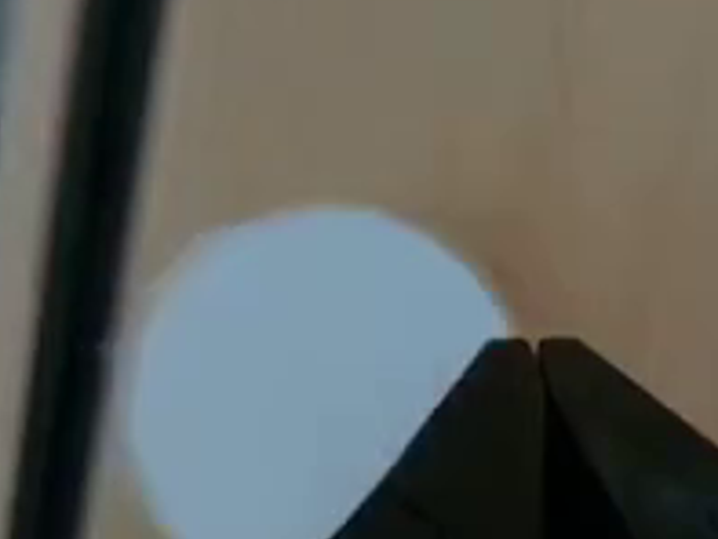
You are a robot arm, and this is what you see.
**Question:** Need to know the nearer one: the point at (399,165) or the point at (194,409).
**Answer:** The point at (194,409).

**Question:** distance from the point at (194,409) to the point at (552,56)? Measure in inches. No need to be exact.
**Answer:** 3 in.

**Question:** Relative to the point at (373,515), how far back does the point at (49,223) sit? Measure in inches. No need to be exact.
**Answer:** 5 in.

